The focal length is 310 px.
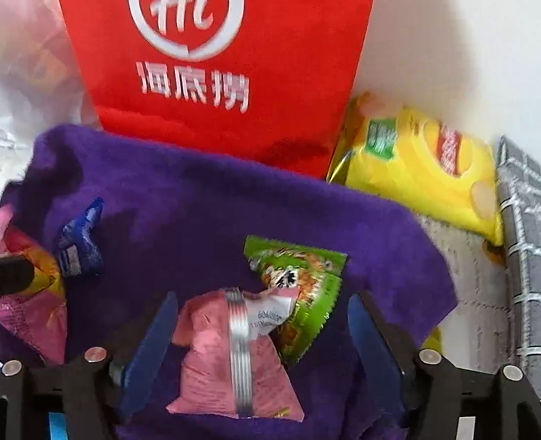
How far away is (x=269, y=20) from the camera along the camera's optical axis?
0.483 ft

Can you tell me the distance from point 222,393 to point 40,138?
0.27m

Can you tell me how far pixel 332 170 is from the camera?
244 millimetres

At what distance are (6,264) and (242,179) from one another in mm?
174

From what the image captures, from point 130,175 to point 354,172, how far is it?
7.57 inches

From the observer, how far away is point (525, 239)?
0.19 metres

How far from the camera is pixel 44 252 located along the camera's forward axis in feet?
0.54

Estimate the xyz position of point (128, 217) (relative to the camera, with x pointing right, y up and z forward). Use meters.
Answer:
(-0.116, 0.002, 0.233)

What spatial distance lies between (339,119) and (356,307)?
136 millimetres

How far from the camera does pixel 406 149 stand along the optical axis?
0.787 ft

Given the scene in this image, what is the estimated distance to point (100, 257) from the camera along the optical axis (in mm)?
196

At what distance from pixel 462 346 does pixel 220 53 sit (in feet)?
0.90

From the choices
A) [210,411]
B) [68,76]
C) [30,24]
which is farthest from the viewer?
[68,76]

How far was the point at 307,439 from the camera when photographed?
153 millimetres

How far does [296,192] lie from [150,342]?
175 mm

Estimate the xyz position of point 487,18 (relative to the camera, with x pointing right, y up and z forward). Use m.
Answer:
(0.197, 0.178, 0.178)

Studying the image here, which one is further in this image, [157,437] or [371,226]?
[371,226]

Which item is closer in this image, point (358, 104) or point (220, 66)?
point (220, 66)

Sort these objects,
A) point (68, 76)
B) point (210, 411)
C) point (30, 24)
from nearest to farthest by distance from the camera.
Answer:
point (210, 411) → point (30, 24) → point (68, 76)

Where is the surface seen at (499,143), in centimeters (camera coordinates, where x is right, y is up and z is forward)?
(26.9, 8.8, 27.9)

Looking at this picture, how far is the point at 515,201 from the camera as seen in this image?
0.21 meters

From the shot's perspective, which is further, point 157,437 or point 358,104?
point 358,104

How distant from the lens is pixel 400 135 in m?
0.24
